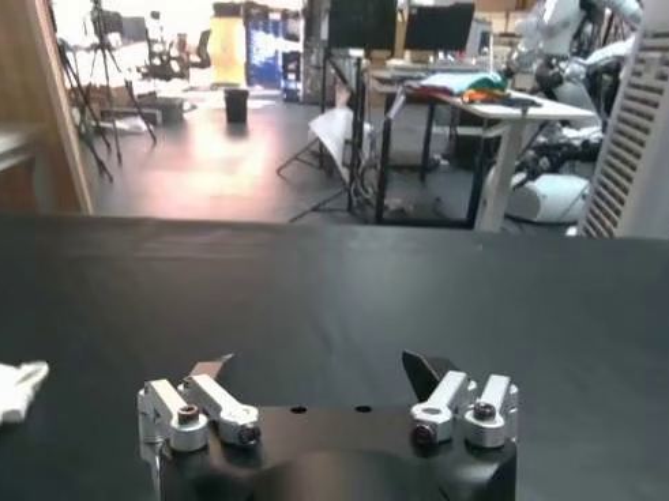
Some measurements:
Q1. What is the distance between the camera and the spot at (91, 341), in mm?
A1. ~362 millimetres

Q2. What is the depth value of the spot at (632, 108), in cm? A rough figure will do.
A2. ~114 centimetres

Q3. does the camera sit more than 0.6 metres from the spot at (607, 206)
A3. yes

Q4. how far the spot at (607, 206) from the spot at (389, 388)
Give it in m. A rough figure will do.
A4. ~1.11 metres

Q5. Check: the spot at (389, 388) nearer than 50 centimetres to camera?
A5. yes

